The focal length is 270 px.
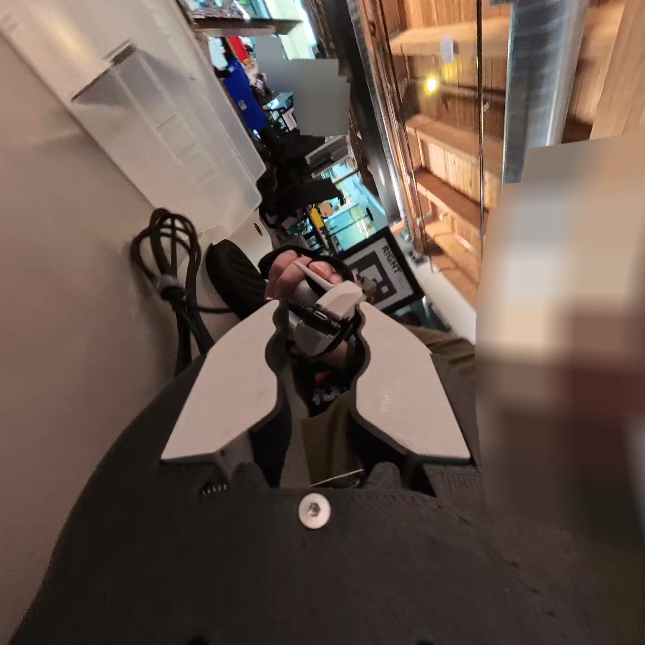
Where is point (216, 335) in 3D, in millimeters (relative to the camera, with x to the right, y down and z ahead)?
(-109, 14, 278)

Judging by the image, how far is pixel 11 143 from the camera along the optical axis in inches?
6.52

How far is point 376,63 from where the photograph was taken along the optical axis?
4826 mm

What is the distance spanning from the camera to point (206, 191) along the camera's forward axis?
27.1 cm

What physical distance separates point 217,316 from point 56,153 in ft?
0.565

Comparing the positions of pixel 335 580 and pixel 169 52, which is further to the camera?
pixel 169 52

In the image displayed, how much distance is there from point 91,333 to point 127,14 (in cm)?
22.9

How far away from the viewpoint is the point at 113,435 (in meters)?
0.143

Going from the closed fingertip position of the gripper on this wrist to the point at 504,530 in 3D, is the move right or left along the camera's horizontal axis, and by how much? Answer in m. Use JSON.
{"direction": "right", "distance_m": 0.034}

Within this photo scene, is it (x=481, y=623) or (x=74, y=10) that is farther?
(x=74, y=10)

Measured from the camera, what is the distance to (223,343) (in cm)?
9.8

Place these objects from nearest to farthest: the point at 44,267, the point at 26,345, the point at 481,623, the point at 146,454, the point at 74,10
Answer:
the point at 481,623, the point at 146,454, the point at 26,345, the point at 44,267, the point at 74,10

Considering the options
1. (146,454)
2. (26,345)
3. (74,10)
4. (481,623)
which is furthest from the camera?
(74,10)

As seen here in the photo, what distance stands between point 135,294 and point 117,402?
0.086 m

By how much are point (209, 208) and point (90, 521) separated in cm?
28.7

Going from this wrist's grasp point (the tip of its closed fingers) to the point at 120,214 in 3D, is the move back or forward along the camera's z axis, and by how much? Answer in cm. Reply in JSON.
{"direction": "forward", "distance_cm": 8.3}

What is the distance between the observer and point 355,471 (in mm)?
319

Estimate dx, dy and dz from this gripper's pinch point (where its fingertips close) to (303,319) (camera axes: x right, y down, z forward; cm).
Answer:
(-1.1, 0.7, 2.4)

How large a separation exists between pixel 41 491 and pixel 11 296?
0.296 ft

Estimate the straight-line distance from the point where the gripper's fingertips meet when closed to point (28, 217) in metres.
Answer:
0.175

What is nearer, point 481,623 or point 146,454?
point 481,623

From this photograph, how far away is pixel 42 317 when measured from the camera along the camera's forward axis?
0.453 ft

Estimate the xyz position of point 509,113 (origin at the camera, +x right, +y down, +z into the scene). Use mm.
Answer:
(1570, -1762, 2276)

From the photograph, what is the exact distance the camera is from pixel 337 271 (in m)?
0.227

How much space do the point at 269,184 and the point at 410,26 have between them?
4.935 meters

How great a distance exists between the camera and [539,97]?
2006mm

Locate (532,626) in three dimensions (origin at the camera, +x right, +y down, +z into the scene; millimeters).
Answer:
(29, 43, 38)
